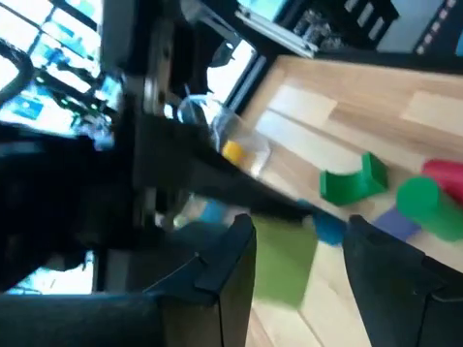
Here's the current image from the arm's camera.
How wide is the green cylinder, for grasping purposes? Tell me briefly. Approximately 0.026 m.
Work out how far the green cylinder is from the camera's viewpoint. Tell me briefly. Looks like 0.199 m.
